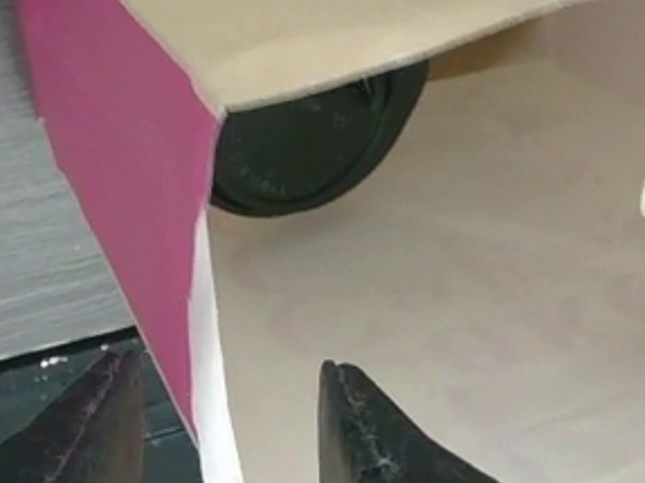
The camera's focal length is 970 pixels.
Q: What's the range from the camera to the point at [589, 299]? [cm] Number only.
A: 27.0
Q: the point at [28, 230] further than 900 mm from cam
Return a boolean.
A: False
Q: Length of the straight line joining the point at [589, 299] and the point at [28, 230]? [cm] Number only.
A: 24.7
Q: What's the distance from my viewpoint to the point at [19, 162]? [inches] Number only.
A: 15.7
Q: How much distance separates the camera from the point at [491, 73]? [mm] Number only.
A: 395
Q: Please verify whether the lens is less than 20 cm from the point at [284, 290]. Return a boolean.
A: False
